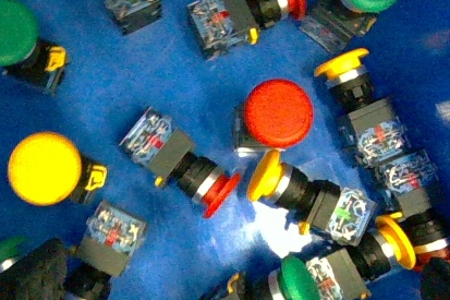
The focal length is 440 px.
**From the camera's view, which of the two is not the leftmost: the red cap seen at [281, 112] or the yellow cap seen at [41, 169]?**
the red cap

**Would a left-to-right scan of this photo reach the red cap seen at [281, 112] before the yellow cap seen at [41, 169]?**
no

